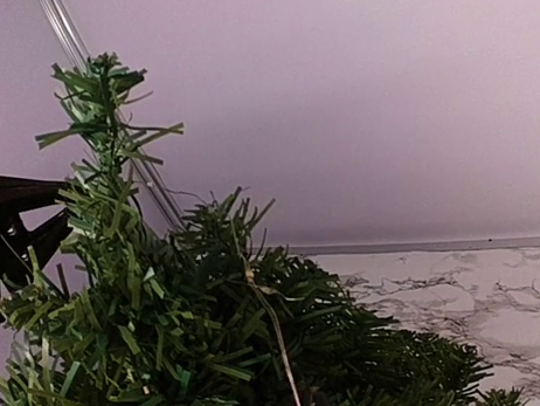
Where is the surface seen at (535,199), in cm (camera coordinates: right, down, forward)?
(39.1, -0.6, 50.4)

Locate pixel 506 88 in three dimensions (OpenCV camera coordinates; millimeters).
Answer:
(299, -148, 437)

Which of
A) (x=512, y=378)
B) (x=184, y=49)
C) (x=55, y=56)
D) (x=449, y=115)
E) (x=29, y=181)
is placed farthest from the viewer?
(x=55, y=56)

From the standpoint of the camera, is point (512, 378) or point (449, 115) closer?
point (512, 378)

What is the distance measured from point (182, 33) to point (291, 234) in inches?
16.78

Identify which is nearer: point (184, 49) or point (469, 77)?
point (469, 77)

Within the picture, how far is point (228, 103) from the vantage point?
662 mm

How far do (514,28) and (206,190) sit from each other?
634 mm

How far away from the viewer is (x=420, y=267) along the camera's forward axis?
1.955 ft

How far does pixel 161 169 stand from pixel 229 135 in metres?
0.224

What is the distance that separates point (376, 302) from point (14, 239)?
1.633 feet

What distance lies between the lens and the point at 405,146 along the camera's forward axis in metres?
0.562

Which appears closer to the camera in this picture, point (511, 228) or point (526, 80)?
point (526, 80)

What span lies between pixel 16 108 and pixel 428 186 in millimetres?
737

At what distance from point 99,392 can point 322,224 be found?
2.163 ft

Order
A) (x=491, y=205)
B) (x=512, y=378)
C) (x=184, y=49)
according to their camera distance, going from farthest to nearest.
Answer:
(x=184, y=49)
(x=491, y=205)
(x=512, y=378)

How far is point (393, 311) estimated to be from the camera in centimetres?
55.0

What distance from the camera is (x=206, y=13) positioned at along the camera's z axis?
1.873 feet

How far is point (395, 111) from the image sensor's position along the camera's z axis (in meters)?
0.534

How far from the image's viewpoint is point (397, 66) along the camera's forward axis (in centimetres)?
49.4

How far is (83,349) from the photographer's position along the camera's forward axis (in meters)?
0.091

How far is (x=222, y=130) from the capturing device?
2.311ft

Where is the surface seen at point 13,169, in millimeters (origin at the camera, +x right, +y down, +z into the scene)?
(-472, -62, 637)
